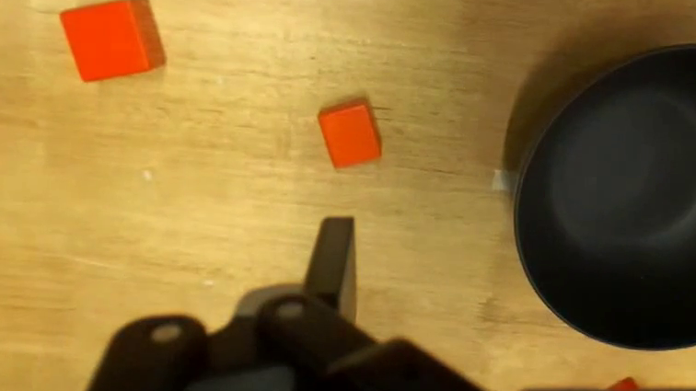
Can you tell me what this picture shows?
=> It shows a wooden surface seen from above with red-orange blocks, a black bowl on the right, and part of a dark gripper at the bottom.
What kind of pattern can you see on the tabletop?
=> It has a light wood grain with fine streaks.
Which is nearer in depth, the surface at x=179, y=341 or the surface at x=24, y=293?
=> The surface at x=179, y=341.
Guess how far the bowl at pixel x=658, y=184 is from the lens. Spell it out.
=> Thirty-nine centimetres.
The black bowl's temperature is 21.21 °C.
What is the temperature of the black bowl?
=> The black bowl's temperature is 21.21 °C.
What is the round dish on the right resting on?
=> It is resting on a wooden surface.
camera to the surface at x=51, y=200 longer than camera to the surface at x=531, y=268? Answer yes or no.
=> Yes.
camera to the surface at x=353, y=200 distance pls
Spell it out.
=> Forty-one centimetres.
